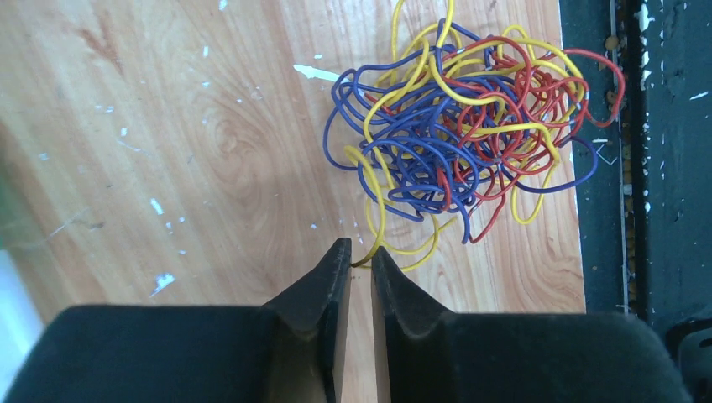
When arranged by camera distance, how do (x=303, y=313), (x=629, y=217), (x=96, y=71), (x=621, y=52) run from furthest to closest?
(x=629, y=217)
(x=621, y=52)
(x=96, y=71)
(x=303, y=313)

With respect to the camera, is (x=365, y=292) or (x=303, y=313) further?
(x=365, y=292)

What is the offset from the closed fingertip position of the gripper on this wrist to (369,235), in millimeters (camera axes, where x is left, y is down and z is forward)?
(-5, -3, 43)

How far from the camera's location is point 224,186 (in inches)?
7.06

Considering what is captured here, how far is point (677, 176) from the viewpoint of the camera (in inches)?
7.64

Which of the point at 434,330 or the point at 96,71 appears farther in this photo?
the point at 96,71

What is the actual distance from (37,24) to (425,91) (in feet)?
0.547

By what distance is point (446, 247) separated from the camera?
19.7 cm

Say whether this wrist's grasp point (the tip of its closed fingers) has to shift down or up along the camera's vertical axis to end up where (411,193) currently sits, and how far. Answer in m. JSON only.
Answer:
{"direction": "up", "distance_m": 0.024}

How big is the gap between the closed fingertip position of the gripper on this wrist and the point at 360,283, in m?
0.057

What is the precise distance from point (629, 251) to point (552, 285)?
5.7 centimetres

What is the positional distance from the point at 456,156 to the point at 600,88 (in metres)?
0.119

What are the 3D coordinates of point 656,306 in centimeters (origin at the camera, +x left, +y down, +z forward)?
(-17.9, 6.1, 21.9)

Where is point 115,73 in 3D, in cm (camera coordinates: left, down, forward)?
(11.1, -5.9, 16.1)

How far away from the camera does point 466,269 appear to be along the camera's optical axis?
20.2 centimetres

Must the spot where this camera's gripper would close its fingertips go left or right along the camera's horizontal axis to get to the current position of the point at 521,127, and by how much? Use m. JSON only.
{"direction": "right", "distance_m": 0.056}

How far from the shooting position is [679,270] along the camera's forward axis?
0.212 m

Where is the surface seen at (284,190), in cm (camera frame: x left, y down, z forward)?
(3.9, -0.8, 18.2)

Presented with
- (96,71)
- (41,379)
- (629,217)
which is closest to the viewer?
(41,379)

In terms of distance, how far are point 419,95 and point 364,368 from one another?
0.530 feet

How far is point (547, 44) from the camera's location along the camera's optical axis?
126 millimetres

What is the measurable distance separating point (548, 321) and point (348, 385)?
0.213m

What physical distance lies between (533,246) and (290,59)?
160 millimetres

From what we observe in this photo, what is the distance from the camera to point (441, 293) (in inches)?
8.10

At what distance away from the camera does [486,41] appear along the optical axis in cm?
13.9

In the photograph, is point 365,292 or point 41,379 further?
point 365,292

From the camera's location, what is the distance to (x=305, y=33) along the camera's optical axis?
16.1cm
